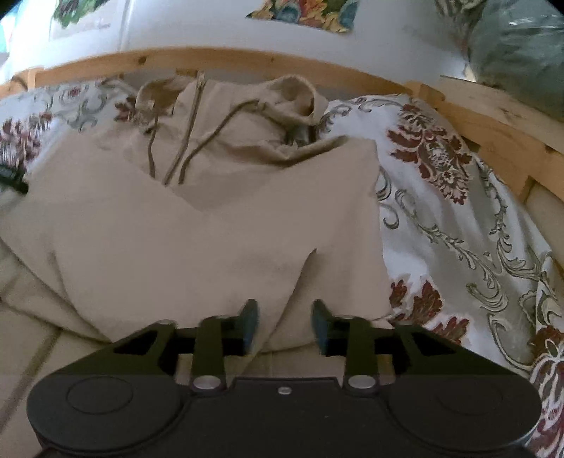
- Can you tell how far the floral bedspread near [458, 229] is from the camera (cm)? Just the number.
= 27
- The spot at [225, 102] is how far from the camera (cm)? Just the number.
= 32
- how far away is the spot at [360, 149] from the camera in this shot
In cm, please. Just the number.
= 29
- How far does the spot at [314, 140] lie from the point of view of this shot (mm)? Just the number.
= 352
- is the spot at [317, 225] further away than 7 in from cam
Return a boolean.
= True
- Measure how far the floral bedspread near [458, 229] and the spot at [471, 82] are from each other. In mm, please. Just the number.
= 378
